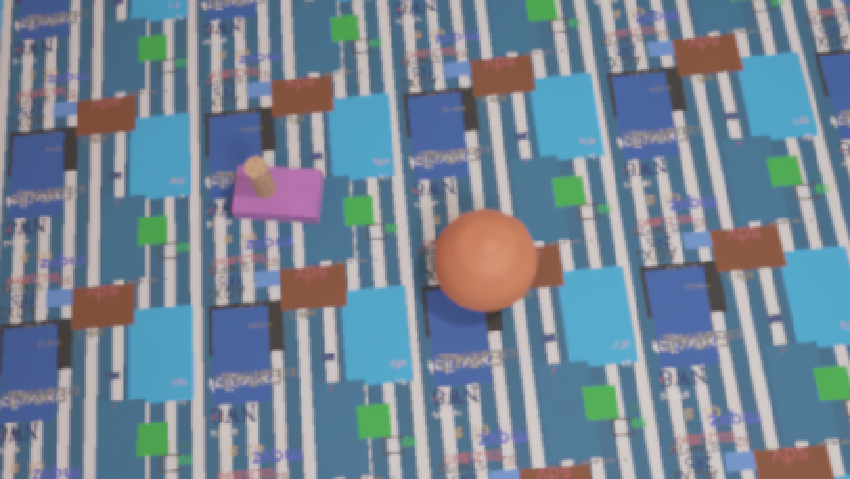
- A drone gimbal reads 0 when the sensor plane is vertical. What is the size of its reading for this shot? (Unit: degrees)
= 71
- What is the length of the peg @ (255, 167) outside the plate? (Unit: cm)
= 4.0
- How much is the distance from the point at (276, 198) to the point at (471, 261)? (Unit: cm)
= 16.5
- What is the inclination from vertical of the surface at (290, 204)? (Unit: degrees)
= 88
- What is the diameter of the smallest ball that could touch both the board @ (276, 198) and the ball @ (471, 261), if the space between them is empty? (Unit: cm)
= 9.4
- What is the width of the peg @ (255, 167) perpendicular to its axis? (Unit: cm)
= 1.7
